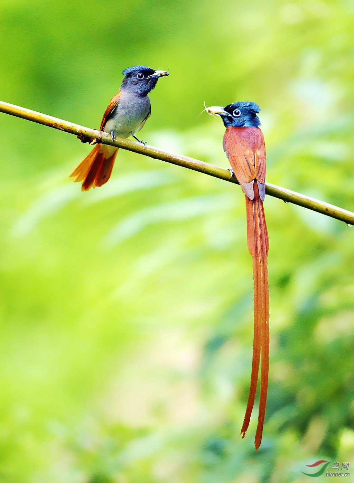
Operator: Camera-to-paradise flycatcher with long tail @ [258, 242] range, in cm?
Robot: ~70.0cm
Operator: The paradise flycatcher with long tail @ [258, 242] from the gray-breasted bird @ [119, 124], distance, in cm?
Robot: ~38.9cm
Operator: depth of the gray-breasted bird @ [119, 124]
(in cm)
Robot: ~102.3cm
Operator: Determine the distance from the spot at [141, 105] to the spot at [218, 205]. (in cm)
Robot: ~19.5cm
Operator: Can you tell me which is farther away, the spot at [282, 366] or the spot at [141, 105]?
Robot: the spot at [282, 366]
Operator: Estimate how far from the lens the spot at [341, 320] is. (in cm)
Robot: ~115.5cm
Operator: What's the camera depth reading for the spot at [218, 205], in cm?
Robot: ~112.6cm
